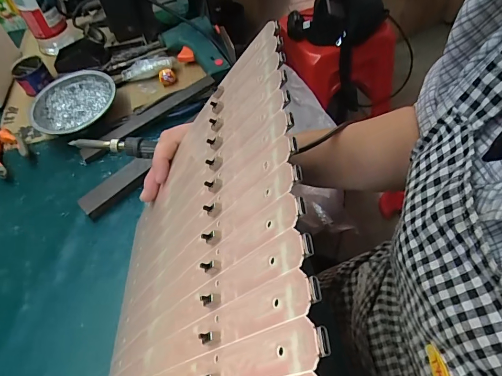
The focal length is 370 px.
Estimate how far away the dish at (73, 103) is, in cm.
54.8
